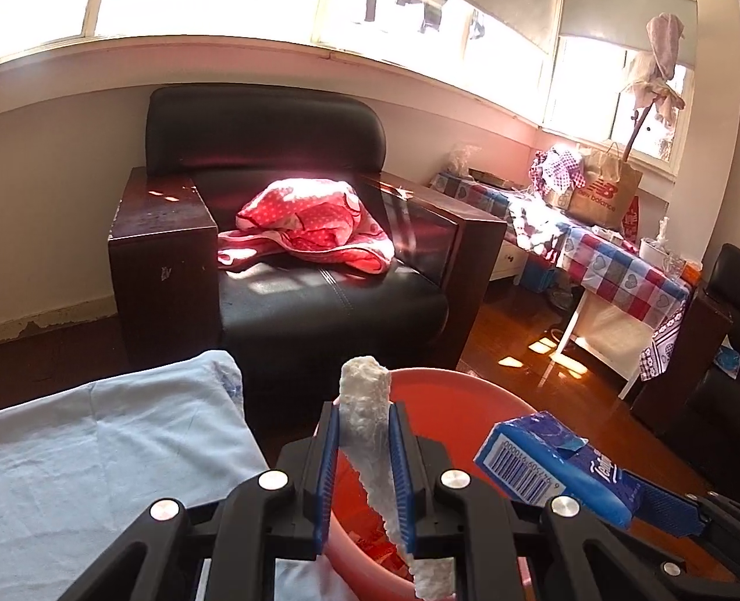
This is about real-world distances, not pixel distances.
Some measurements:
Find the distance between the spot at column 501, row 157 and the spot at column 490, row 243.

135.1 centimetres

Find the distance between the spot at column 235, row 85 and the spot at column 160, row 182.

44.0 centimetres

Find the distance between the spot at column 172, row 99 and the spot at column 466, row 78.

140.3 centimetres

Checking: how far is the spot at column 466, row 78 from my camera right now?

154.2 centimetres

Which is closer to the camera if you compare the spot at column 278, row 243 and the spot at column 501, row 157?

The spot at column 278, row 243

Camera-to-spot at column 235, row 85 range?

94.2 centimetres

